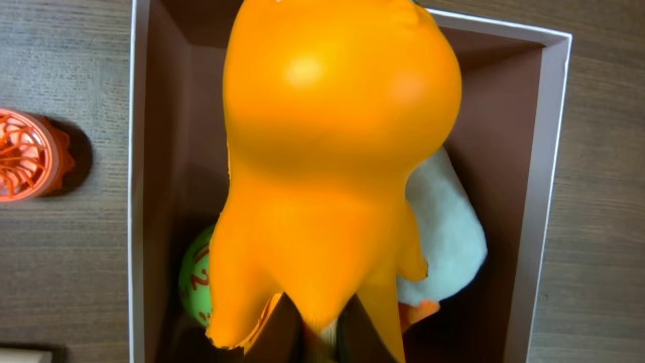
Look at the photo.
Comparing point [254, 106] and point [55, 40], the smaller distance from the camera belongs to point [254, 106].
From the viewpoint of this photo, point [262, 177] is 83 millimetres away.
The scene depth at point [35, 221] is 200 millimetres.
The depth of point [368, 171] is 78 millimetres.
The distance between the lens and point [509, 277] is 182 millimetres.
